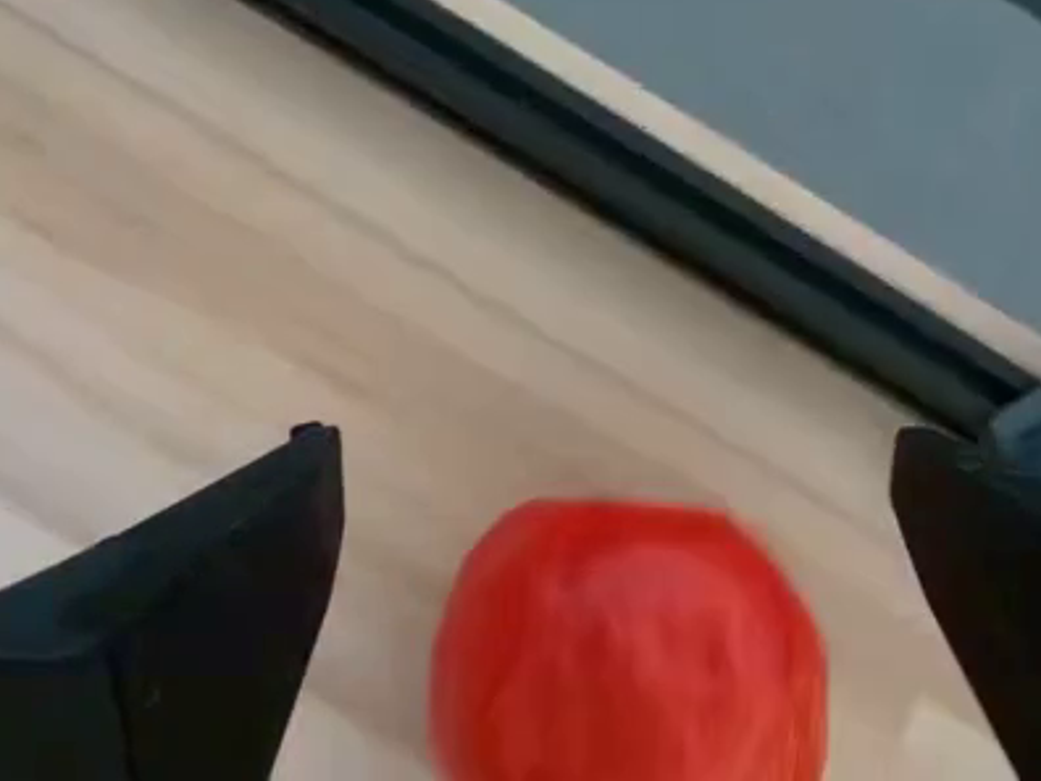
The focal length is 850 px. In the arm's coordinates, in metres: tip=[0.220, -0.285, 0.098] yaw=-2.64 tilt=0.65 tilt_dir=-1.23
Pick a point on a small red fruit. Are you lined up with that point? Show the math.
Small red fruit: pixel (629, 645)
Spot straight below the gripper: (541, 504)
Gap right in the image: about 0.009 m
Gap up in the image: about -0.027 m
Image right, in the arm's axes = (cos(yaw), sin(yaw)) = (cos(-2.64), sin(-2.64)) = (-0.877, -0.481)
Image up, in the arm's axes = (-sin(yaw), cos(yaw)) = (0.481, -0.877)
Move = gap right * image right + gap up * image up = 0.009 * (-0.877, -0.481) + (-0.027) * (0.481, -0.877) = (-0.021, 0.019) m
Goal = tip + move = (0.220, -0.285) + (-0.021, 0.019) = (0.199, -0.266) m
Distance to move = sqrt((-0.021)^2 + 0.019^2) = 0.028 m
Lined up (within 0.02 m)? 0.028 >= 0.02, so no
